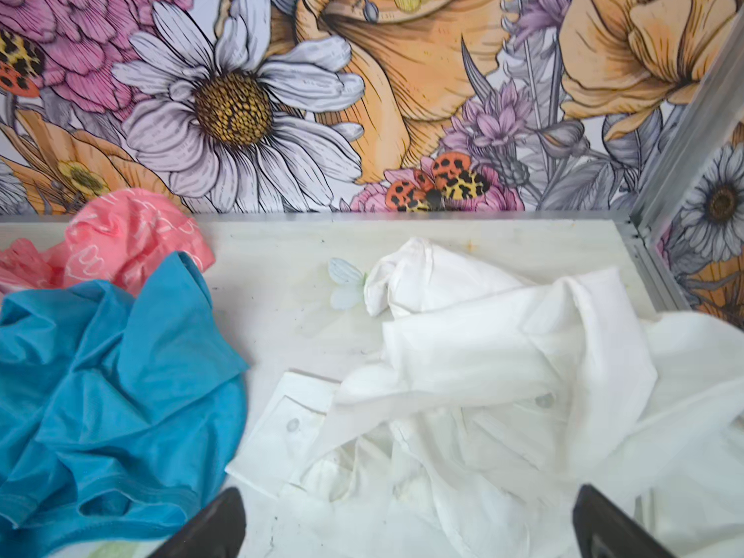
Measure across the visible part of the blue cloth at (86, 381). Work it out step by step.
Actual span ~ 20.2 cm
Opposite edges: (63, 289), (125, 538)
Apparent span = sqrt((125 - 63)**2 + (538 - 289)**2) = 257 px
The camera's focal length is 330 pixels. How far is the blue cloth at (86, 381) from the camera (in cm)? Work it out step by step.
Depth = focal length * actual span / apparent span = 330 * 20.2 / 257 = 25.9 cm
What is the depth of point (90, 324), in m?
0.291
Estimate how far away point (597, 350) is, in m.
0.222
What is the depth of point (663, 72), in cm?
37.1
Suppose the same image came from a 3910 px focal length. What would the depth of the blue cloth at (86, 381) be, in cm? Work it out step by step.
Depth = focal length * actual span / apparent span = 3910 * 20.2 / 257 = 307.3 cm
